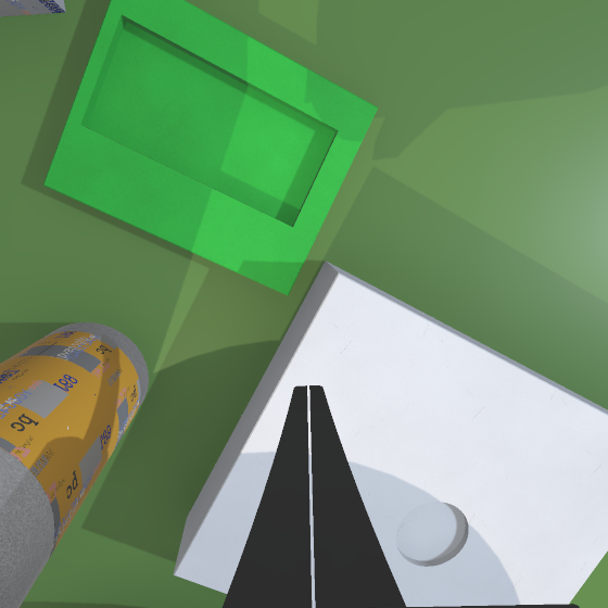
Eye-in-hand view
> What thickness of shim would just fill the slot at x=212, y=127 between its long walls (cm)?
4.4
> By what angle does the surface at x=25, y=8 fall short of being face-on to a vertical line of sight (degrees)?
90
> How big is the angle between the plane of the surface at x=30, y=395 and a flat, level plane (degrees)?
90
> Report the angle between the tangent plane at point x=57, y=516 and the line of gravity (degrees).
1
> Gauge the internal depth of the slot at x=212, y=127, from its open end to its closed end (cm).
0.7
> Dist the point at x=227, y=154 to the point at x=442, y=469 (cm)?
16.6
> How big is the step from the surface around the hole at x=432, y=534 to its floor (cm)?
0.3
